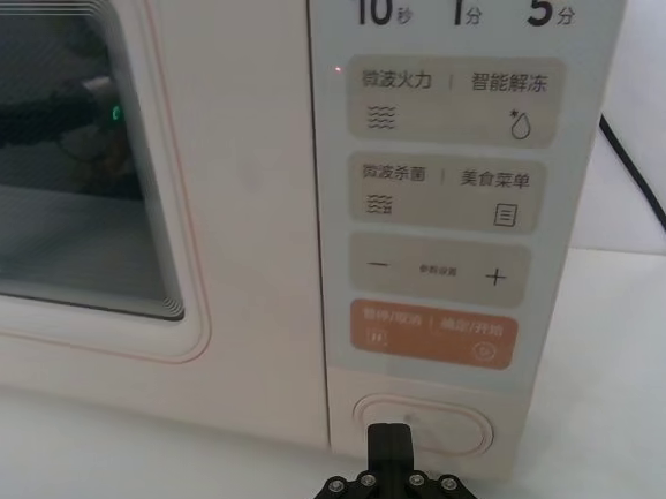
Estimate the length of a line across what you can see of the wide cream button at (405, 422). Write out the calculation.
True size ≈ 5.7 cm
Edges: (352, 414), (492, 437)
Size in the image = sqrt((492 - 352)^2 + (437 - 414)^2) = 142 px
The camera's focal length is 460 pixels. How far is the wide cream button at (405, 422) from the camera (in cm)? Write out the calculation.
Depth = focal length * true size / size in the image = 460 * 5.7 / 142 = 18.5 cm
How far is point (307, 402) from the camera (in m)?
0.20
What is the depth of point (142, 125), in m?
0.15
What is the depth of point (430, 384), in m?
0.17
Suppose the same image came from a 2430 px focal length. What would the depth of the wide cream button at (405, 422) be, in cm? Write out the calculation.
Depth = focal length * true size / size in the image = 2430 * 5.7 / 142 = 97.5 cm
